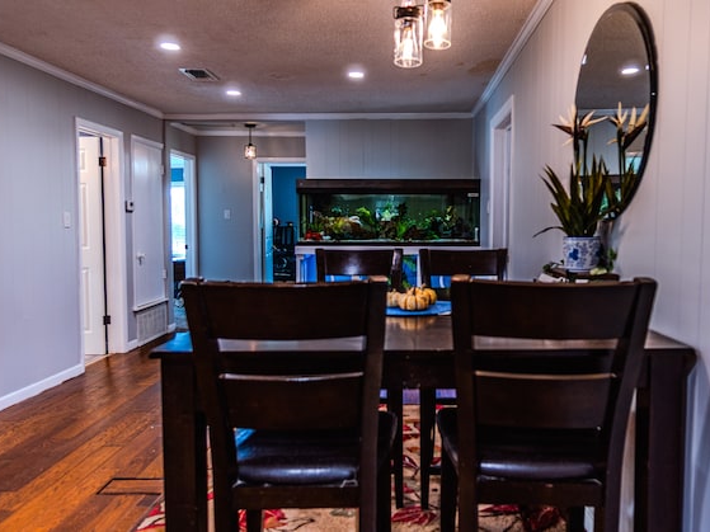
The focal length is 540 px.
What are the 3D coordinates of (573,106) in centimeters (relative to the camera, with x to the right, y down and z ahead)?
(91, -67, 223)

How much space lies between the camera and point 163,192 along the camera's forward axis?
5.77 m

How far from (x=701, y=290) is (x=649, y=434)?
0.38m

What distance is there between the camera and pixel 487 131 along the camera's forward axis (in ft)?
15.3

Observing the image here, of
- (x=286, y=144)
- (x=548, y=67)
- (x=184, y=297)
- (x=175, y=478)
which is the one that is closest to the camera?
(x=184, y=297)

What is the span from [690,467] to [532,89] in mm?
2236

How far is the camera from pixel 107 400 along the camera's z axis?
3606mm

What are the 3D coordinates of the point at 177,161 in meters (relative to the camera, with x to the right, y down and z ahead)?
(-2.79, -1.64, 8.56)

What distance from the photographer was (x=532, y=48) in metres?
2.98

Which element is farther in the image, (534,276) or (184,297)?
(534,276)

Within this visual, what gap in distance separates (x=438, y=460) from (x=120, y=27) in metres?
2.88

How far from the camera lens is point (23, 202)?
12.0 ft

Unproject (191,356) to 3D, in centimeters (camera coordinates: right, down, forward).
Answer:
(-38, 21, 126)

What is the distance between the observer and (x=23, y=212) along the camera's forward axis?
12.0 feet

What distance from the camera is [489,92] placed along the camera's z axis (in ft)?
14.4

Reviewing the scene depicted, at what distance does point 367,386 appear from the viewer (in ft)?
3.71

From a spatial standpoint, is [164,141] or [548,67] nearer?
[548,67]

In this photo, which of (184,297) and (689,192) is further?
(689,192)

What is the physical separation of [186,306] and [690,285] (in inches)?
48.4

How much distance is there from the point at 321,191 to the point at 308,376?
435 centimetres

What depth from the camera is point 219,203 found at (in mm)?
6988

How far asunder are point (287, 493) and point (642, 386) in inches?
33.3

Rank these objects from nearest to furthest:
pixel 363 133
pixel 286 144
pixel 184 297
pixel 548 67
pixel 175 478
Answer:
pixel 184 297 < pixel 175 478 < pixel 548 67 < pixel 363 133 < pixel 286 144
